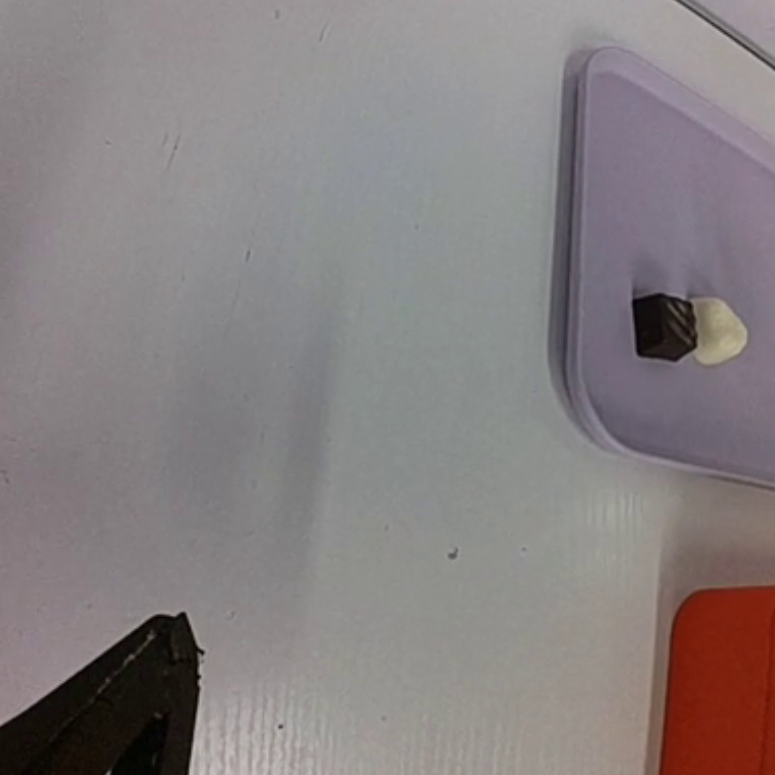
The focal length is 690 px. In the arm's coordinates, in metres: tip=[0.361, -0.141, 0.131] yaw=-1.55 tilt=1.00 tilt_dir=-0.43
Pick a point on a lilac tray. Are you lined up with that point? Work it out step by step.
Lilac tray: at (690, 208)
Where the gripper would land if lowered vertically: (263, 622)
Offset right in the image ≈ 0.199 m
Offset up in the image ≈ 0.205 m
Image right, in the arm's axes = (cos(yaw), sin(yaw)) = (cos(-1.55), sin(-1.55)) = (0.021, -1.000)
Image up, in the arm's axes = (-sin(yaw), cos(yaw)) = (1.000, 0.021)
Move = offset right * image right + offset up * image up = 0.199 * (0.021, -1.000) + 0.205 * (1.000, 0.021) = (0.209, -0.195) m
Target = tip + move = (0.361, -0.141) + (0.209, -0.195) = (0.570, -0.336) m
Distance to move = sqrt(0.209^2 + (-0.195)^2) = 0.286 m
Lined up (within 0.02 m)? 0.286 >= 0.02, so no
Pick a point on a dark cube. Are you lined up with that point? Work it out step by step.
Dark cube: at (664, 320)
Where the gripper would land if lowered vertically: (263, 622)
Offset right in the image ≈ 0.157 m
Offset up in the image ≈ 0.127 m
Image right, in the arm's axes = (cos(yaw), sin(yaw)) = (cos(-1.55), sin(-1.55)) = (0.021, -1.000)
Image up, in the arm's axes = (-sin(yaw), cos(yaw)) = (1.000, 0.021)
Move = offset right * image right + offset up * image up = 0.157 * (0.021, -1.000) + 0.127 * (1.000, 0.021) = (0.130, -0.154) m
Target = tip + move = (0.361, -0.141) + (0.130, -0.154) = (0.491, -0.295) m
Distance to move = sqrt(0.130^2 + (-0.154)^2) = 0.202 m
Lined up (within 0.02 m)? 0.202 >= 0.02, so no
